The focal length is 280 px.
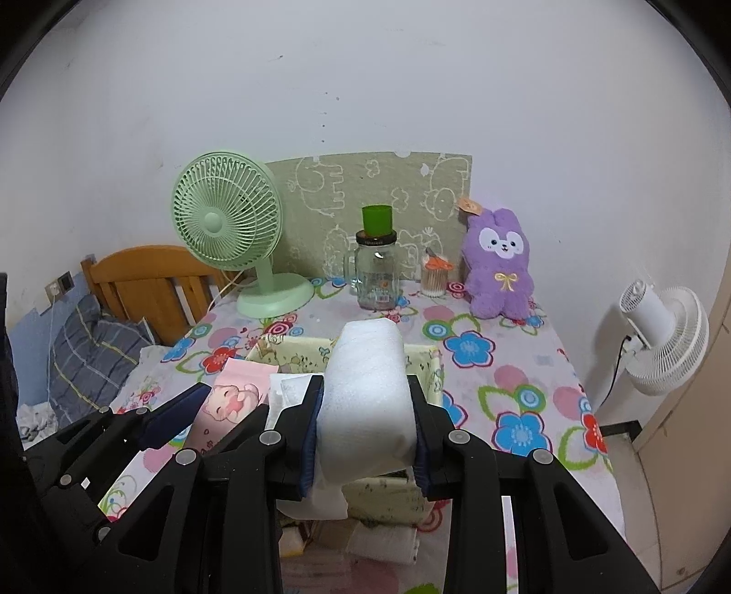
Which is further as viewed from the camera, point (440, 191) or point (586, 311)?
point (586, 311)

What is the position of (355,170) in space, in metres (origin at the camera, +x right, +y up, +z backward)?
(-0.016, 0.295, -0.528)

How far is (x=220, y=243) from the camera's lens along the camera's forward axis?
411 mm

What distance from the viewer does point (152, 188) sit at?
0.598 meters

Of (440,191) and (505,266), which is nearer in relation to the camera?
(505,266)

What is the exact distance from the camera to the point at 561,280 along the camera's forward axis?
556mm

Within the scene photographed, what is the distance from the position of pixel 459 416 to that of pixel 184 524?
0.324 meters

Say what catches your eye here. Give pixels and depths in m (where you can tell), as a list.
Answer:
- purple plush [498, 270]: 0.455 m
- glass jar [377, 274]
- white towel roll [368, 389]: 0.093 m

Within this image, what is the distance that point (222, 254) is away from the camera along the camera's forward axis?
42.6cm

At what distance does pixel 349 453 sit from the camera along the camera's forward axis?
0.084 metres

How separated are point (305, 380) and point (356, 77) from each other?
1.890 ft

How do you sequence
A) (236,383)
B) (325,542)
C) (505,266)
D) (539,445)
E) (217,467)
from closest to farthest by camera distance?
1. (217,467)
2. (236,383)
3. (325,542)
4. (539,445)
5. (505,266)

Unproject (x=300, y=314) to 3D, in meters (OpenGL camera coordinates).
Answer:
(-0.120, -0.002, -0.534)

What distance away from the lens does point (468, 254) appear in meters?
0.497

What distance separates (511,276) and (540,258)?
0.592 feet

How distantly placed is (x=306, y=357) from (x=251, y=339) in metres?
0.213

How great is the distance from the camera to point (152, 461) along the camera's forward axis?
9.80 inches

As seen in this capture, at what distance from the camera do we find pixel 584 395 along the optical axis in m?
0.301
